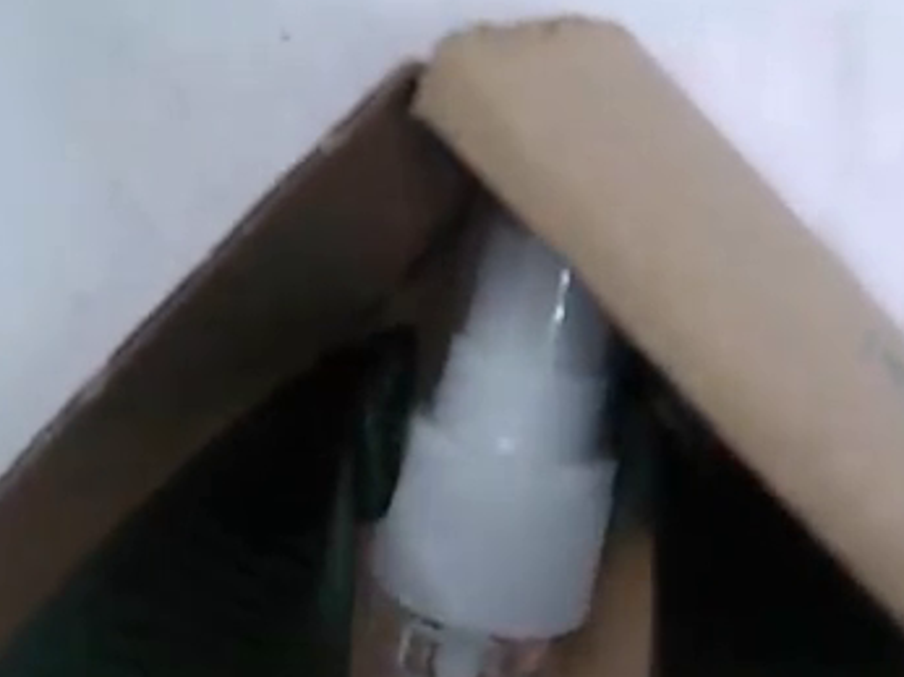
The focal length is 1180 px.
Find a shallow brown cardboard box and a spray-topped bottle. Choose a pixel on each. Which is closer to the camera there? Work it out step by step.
Shallow brown cardboard box: pixel (563, 116), depth ≈ 10.2 cm
Spray-topped bottle: pixel (487, 544), depth ≈ 12.2 cm
Compare the depths: 10.2 < 12.2
Closer to the camera: shallow brown cardboard box
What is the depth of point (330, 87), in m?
0.136
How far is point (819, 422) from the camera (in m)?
0.096
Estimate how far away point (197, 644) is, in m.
0.090
